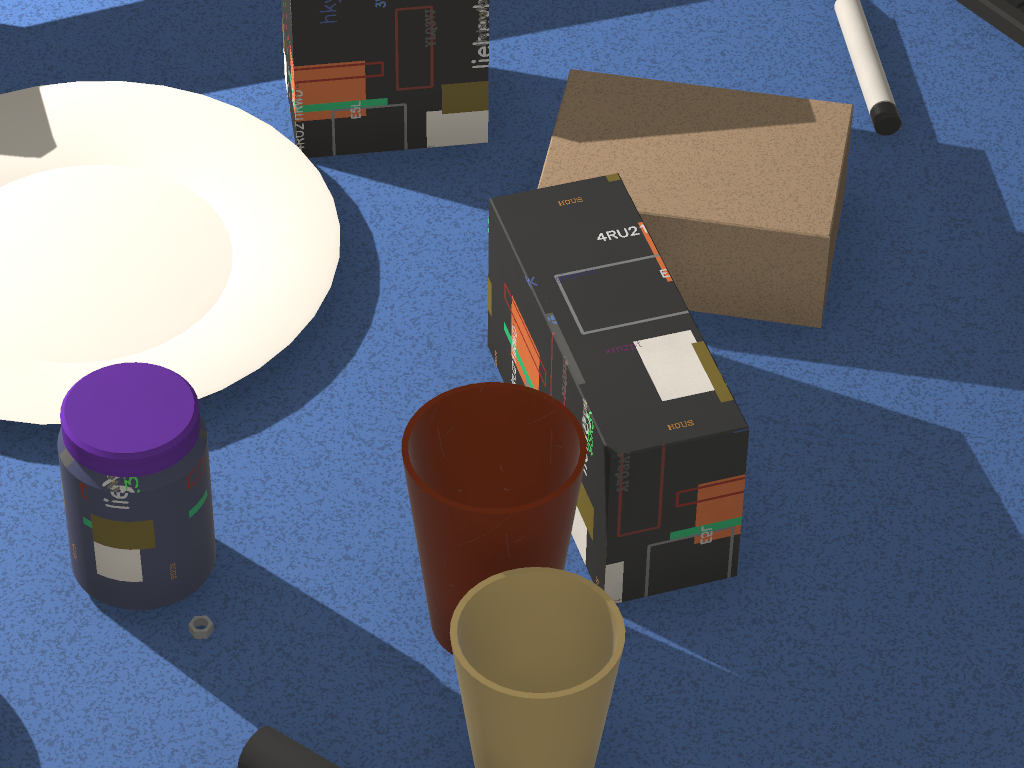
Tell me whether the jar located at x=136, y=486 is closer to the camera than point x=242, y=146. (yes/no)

yes

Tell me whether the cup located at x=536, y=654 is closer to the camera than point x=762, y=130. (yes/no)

yes

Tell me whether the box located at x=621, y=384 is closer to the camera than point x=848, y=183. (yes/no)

yes

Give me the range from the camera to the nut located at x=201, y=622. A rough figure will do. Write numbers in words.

one hundred fifty-two centimetres

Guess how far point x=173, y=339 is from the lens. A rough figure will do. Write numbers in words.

one hundred sixty-five centimetres

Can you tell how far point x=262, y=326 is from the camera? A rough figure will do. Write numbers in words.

one hundred sixty-four centimetres

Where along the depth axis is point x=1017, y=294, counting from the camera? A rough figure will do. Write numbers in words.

one hundred sixty-eight centimetres

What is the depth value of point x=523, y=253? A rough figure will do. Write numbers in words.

one hundred fifty-five centimetres

